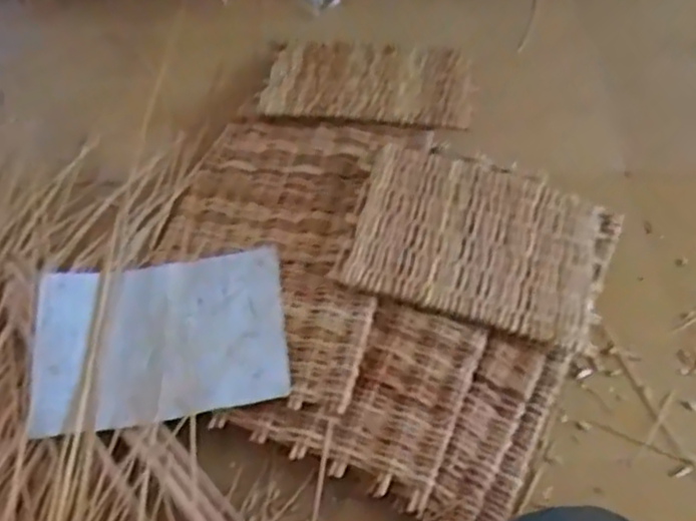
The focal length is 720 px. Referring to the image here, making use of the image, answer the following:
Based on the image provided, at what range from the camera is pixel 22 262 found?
0.96 m

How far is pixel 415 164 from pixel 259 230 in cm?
24.0

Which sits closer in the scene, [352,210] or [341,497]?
[341,497]

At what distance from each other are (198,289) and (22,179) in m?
0.35

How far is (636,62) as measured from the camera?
4.060 ft

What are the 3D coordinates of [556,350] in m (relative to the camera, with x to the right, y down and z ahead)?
(0.264, 0.114, 0.913)

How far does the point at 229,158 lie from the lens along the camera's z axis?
3.579ft

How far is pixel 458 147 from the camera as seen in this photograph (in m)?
1.09

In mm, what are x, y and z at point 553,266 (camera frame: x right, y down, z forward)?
(271, 7, 953)

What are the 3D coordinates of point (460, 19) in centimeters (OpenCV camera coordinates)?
(20.9, -44.7, 133.8)

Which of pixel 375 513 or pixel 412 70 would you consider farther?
pixel 412 70

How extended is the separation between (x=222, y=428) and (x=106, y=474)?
0.14m

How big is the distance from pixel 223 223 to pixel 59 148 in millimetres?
322

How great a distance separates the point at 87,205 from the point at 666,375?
0.84 meters

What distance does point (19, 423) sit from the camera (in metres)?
0.85

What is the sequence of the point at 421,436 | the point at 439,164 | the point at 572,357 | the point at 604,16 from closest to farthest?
the point at 421,436 → the point at 572,357 → the point at 439,164 → the point at 604,16

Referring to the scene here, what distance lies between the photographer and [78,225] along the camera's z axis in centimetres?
105.5

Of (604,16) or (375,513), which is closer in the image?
(375,513)

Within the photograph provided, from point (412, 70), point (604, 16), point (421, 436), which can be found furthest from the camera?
point (604, 16)

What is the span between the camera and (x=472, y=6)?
1358 millimetres

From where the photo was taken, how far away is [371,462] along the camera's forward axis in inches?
32.45

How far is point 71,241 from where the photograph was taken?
1.04 m

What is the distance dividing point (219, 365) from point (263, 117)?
1.351 feet
